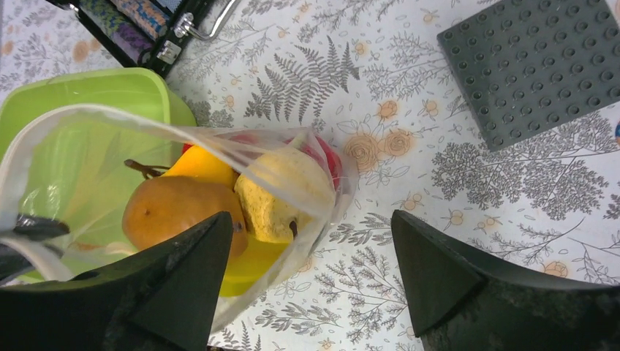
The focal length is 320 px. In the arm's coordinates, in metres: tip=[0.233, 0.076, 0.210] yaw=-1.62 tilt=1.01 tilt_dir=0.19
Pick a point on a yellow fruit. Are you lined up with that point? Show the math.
Yellow fruit: pixel (199, 164)
Where the gripper would land if it went straight down: (383, 211)
Offset right in the image ≈ -0.102 m
Offset up in the image ≈ 0.036 m
Image right, in the arm's axes = (cos(yaw), sin(yaw)) = (cos(-1.62), sin(-1.62)) = (-0.049, -0.999)
Image up, in the arm's axes = (-sin(yaw), cos(yaw)) = (0.999, -0.049)
Move = offset right * image right + offset up * image up = -0.102 * (-0.049, -0.999) + 0.036 * (0.999, -0.049) = (0.041, 0.100) m
New position = tip + move = (0.233, 0.076) + (0.041, 0.100) = (0.274, 0.176) m
Distance to move = sqrt(0.041^2 + 0.100^2) = 0.108 m
Lined up (within 0.02 m)? 0.108 >= 0.02, so no
